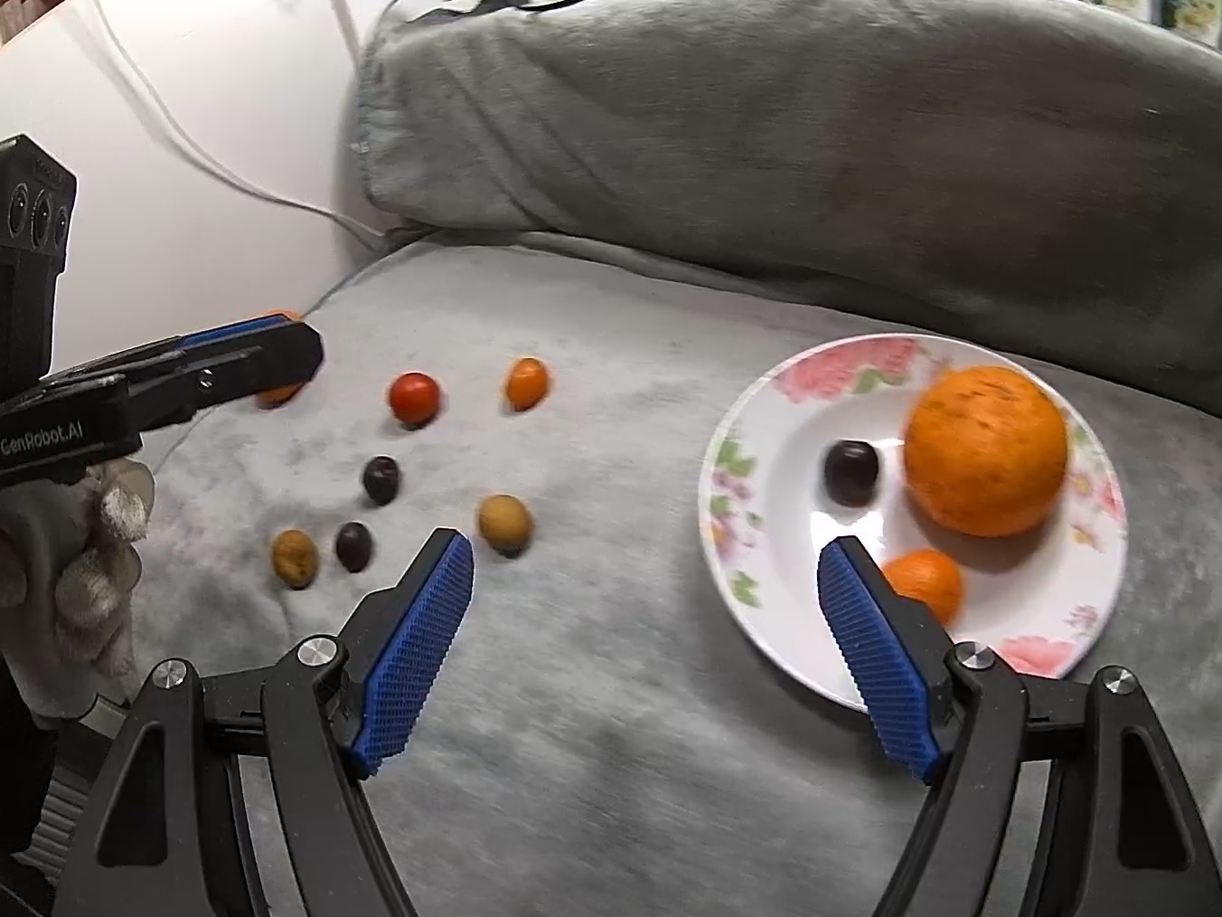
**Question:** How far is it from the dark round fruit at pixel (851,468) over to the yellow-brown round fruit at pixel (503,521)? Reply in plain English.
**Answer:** The distance is about 15.0 cm.

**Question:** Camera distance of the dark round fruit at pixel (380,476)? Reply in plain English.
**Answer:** 27.3 cm, roughly.

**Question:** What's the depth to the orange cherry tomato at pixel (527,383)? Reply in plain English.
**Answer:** Its depth is about 30.4 cm.

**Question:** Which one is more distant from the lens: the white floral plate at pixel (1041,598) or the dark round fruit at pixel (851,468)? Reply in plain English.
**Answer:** I think the dark round fruit.

